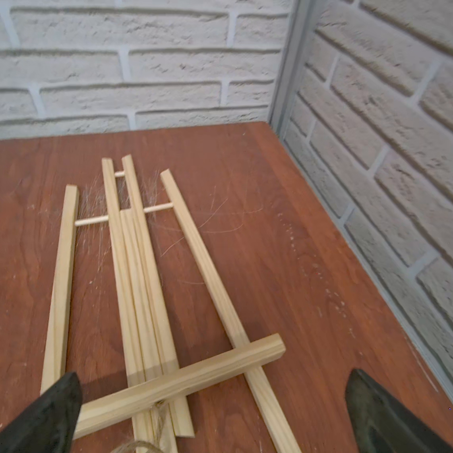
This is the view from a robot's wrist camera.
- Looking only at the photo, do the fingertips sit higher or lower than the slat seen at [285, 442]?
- higher
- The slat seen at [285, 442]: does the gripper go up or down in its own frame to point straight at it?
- down
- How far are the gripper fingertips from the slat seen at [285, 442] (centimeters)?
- 16.2 cm
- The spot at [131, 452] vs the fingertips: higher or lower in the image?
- lower
